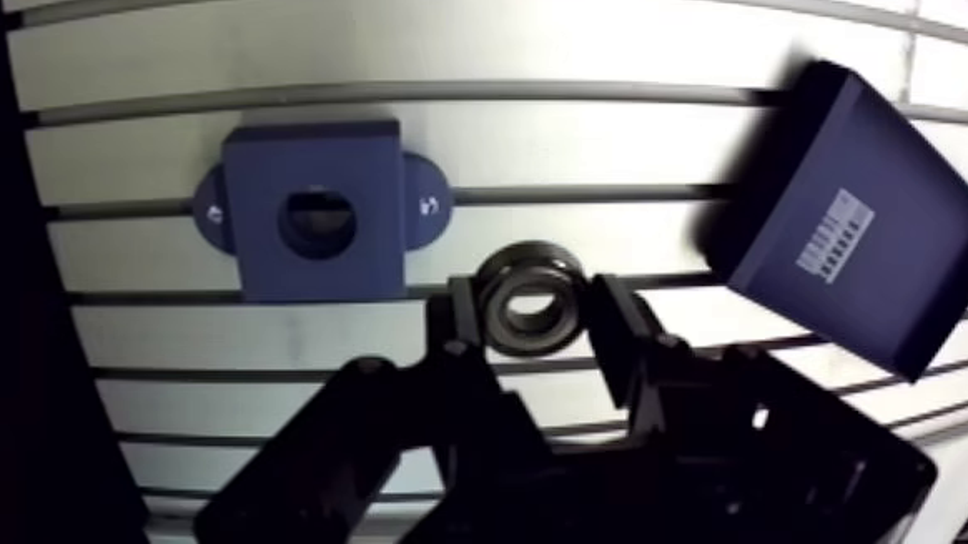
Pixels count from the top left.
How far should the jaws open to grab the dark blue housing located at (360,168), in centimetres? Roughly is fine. About 8 cm, judging by the image.
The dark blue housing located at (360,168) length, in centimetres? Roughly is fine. 12 cm end to end.
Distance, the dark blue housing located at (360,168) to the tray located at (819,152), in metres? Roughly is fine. About 0.21 m apart.
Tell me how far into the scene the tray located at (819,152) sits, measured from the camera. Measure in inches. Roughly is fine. 10 in, roughly.
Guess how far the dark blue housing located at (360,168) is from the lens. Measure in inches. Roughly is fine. I'd say 10 in.
